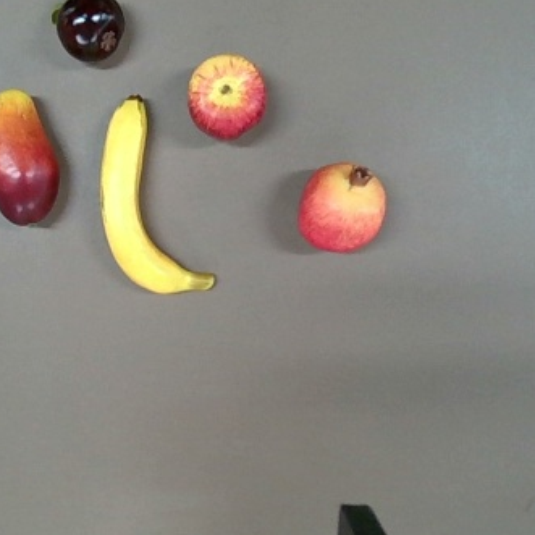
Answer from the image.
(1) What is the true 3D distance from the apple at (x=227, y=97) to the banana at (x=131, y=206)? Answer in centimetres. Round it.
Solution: roughly 13 cm
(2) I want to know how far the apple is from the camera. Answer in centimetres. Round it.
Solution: roughly 53 cm
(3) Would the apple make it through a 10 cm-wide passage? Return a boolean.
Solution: true
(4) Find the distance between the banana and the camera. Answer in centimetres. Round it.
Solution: roughly 57 cm
